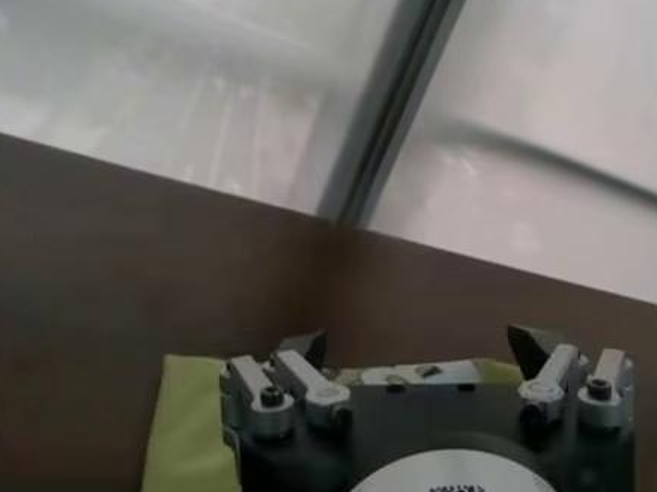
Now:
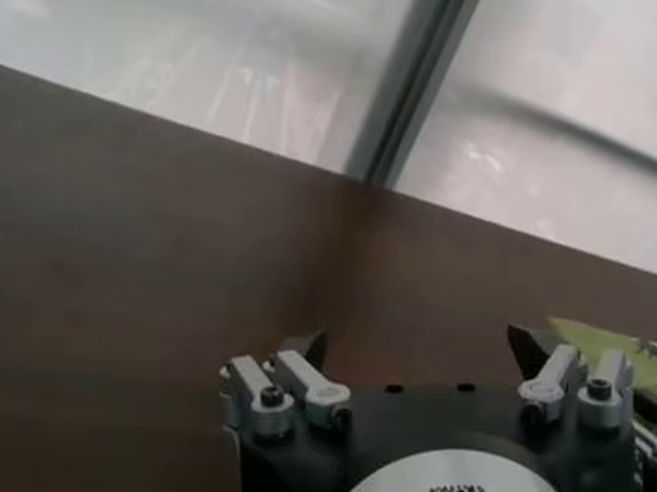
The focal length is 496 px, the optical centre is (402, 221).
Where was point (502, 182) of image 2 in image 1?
[477, 210]
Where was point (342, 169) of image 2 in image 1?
[315, 208]
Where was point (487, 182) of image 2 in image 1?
[462, 210]
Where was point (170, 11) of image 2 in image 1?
[136, 53]
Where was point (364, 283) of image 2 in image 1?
[343, 335]
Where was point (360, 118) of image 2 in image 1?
[333, 152]
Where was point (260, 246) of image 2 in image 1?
[236, 302]
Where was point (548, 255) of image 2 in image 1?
[524, 286]
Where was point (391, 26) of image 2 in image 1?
[362, 62]
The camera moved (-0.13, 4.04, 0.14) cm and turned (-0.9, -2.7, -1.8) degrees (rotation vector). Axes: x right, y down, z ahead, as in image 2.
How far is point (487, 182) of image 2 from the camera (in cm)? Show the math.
Match in image 1: (462, 210)
Lens distortion: small
Corrected for the turn = (462, 210) rotated by (0.9, 2.7, 1.8) degrees = (486, 204)
Disparity in y = 204 - 182 = 22 px
Pixels from centre = 204 - 221 = -17 px
Depth = (focal length * move down - pixels from centre * move ahead) / disparity = (496 * 4.04 - (-17) * 0.14) / 22 = (2003.84 - (-2.38)) / 22 = 2006.22 / 22 = 91.2 cm
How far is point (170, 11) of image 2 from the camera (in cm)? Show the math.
Match in image 1: (136, 53)
Lens distortion: small
Corrected for the turn = (136, 53) rotated by (0.9, 2.7, 1.8) degrees = (169, 41)
Disparity in y = 41 - 11 = 30 px
Pixels from centre = 41 - 221 = -180 px
Depth = (focal length * move down - pixels from centre * move ahead) / disparity = (496 * 4.04 - (-180) * 0.14) / 30 = (2003.84 - (-25.2)) / 30 = 2029.04 / 30 = 67.6 cm
